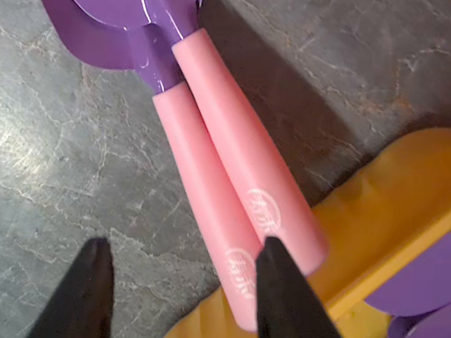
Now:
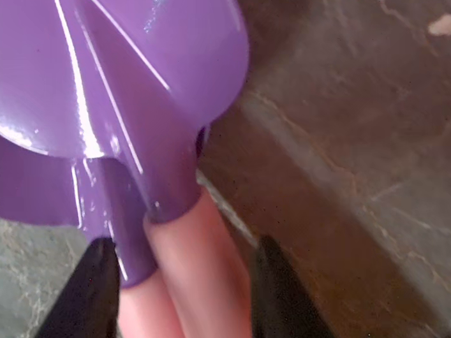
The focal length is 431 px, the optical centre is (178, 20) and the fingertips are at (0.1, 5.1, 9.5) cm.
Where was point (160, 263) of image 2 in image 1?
[182, 68]
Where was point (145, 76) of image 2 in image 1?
out of view
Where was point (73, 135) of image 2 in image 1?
[131, 13]
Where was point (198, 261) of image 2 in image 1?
[204, 59]
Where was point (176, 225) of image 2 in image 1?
[189, 38]
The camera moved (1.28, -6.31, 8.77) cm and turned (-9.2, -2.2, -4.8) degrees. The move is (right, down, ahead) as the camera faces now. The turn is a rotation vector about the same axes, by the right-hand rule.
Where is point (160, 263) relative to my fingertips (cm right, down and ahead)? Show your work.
In image 1: (182, 68)
Lens distortion: small
Corrected for the turn = (182, 68) rotated by (9.2, 2.2, 4.8) degrees = (197, 0)
Shift in y = 0 - 263 = -263 px
Pixels from centre = 0 - 20 = -20 px
Depth = (focal length × move down - pixels from centre × move ahead) / shift = (431 × (-6.31) - (-20) × 8.77) / (-263) = (-2719.61 - (-175.4)) / (-263) = -2544.21 / (-263) = 9.7 cm
Right of the camera ≈ -0.4 cm
Down from the camera ≈ 5.1 cm
Offset = (right, down, depth) - fingertips = (-0.4, 5.1, 9.7) - (0.1, 5.1, 9.5) = (-0.5, 0.0, 0.2) cm
Between the fingers? yes
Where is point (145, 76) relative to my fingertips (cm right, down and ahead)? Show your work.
In image 1: out of view, so can't triangulate
Depth by eye ≈ 9.6 cm
Right of the camera = (x - centre x) × depth / focal length = (145 - 178) × 9.6 / 431 = -0.7 cm
Down from the camera = (y - centre y) × depth / focal length = (76 - 20) × 9.6 / 431 = 1.2 cm
Offset = (right, down, depth) - fingertips = (-0.7, 1.2, 9.6) - (0.1, 5.1, 9.5) = (-0.8, -3.9, 0.1) cm
Between the fingers? no
